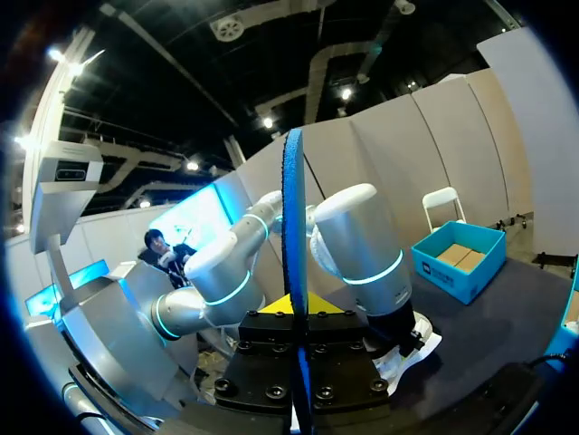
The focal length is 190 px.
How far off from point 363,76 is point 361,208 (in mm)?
5763

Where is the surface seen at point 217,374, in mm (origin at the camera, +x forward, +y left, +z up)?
(1493, 961, -1720)

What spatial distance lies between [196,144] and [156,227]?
3.80m

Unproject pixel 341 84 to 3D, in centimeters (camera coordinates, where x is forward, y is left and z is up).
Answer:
(428.9, -111.7, 392.2)

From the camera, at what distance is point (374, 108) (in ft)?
5.56

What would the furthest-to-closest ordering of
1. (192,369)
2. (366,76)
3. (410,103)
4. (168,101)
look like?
(366,76) → (168,101) → (410,103) → (192,369)

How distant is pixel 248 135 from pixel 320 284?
4.64 metres

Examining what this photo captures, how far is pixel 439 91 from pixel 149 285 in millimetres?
2658

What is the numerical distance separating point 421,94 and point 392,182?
1121mm

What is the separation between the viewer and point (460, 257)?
0.66 meters

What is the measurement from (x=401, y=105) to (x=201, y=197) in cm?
238.9

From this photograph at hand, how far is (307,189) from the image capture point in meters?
1.71

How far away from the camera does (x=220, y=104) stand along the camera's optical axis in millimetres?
3638

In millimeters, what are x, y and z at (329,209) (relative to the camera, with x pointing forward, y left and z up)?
(232, -34, 16)

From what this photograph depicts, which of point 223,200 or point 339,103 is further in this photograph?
point 339,103

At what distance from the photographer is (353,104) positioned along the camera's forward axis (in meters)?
4.59

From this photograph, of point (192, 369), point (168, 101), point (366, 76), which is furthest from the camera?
point (366, 76)

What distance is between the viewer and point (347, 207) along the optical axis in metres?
0.22

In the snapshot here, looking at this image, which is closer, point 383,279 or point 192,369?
point 383,279

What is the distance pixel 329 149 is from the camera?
1728mm

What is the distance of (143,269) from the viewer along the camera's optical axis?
0.38 m

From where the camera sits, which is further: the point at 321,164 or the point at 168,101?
the point at 168,101

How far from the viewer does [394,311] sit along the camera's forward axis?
24.3cm
